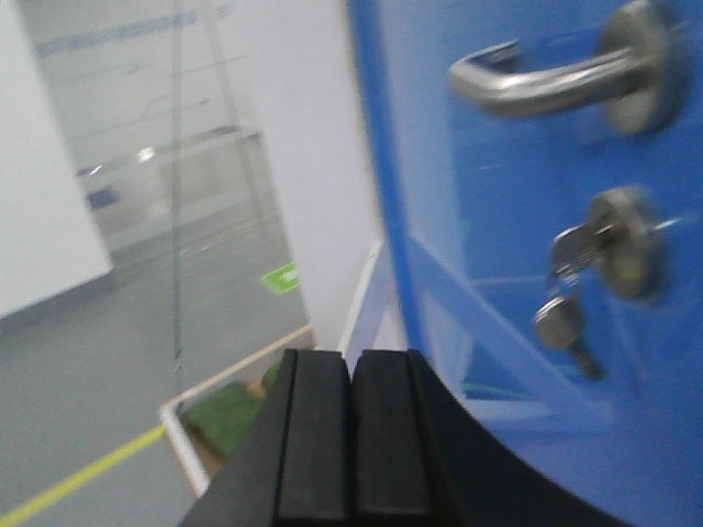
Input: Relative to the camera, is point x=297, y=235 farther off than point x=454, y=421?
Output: yes
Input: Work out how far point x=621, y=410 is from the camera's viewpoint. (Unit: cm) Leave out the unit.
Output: 36.6
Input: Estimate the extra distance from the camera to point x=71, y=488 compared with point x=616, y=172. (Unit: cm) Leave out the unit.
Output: 141.1
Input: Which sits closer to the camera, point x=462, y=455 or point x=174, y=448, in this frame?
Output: point x=462, y=455
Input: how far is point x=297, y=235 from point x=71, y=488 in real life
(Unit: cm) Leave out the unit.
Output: 104.8
